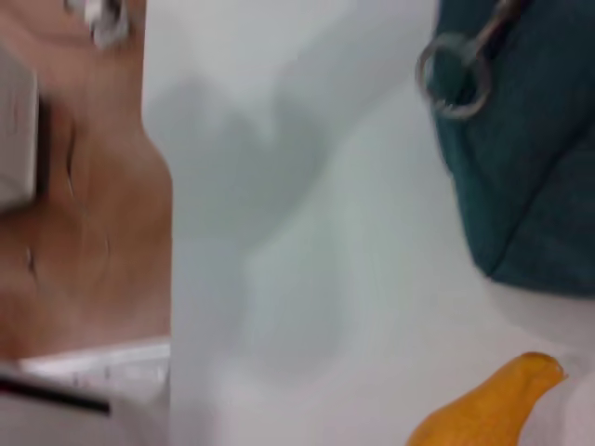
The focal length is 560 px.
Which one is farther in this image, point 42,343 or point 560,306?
point 42,343

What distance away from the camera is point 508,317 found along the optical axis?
0.271 meters

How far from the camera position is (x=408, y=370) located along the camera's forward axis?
10.74 inches

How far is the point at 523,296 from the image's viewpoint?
0.273 meters

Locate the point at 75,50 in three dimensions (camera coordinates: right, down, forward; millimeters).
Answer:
(-546, -418, 1363)

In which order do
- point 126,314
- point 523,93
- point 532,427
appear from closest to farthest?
point 523,93
point 532,427
point 126,314

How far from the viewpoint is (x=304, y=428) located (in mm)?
274

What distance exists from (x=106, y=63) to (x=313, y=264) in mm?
1198

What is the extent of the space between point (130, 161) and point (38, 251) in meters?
0.269

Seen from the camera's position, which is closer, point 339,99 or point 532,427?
point 532,427

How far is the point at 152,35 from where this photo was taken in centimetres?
38.0

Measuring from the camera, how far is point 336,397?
0.276 metres

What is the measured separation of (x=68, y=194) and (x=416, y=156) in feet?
3.558

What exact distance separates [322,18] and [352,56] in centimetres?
4.0

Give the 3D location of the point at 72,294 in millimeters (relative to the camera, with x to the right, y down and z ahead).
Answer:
(-467, 140, 1149)

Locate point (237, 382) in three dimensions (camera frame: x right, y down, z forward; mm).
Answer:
(-34, 80, 288)

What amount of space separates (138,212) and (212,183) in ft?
2.939

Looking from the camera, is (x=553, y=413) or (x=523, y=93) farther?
(x=553, y=413)

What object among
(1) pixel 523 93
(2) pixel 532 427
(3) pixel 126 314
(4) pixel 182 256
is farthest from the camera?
(3) pixel 126 314

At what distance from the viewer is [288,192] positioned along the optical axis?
31.8 cm

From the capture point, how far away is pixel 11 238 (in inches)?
48.23

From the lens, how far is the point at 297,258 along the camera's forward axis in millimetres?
303

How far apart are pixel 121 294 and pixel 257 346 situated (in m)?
0.898
